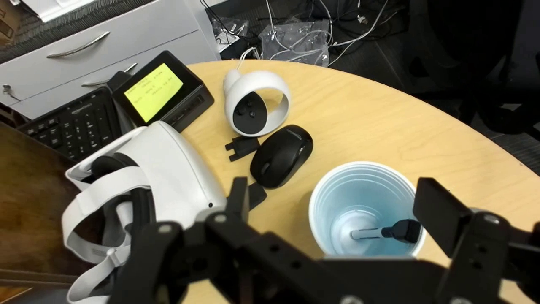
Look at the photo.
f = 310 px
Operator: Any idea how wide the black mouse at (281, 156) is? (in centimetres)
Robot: 5.8 centimetres.
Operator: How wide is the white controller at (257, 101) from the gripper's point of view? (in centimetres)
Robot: 9.0 centimetres.
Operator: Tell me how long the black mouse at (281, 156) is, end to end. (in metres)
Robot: 0.093 metres.
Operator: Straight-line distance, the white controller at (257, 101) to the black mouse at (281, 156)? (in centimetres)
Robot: 9.9 centimetres.
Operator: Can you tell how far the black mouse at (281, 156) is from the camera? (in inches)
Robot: 15.6 inches.
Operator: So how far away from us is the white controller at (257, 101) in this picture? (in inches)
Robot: 17.5 inches.
